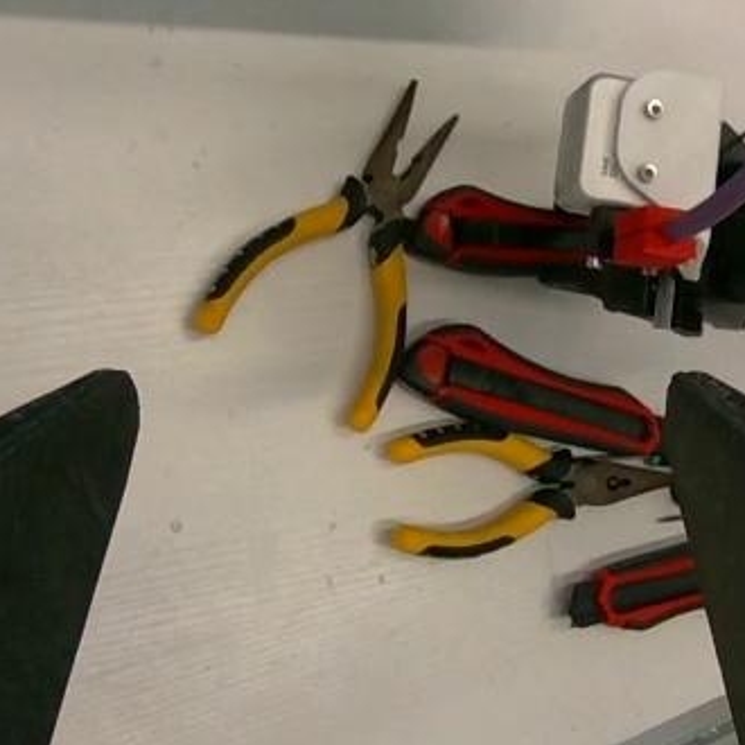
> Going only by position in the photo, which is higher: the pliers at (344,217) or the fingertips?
In the photo, the pliers at (344,217) appears higher than the fingertips.
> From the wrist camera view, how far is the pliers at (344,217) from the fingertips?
The gap is 23.4 cm.
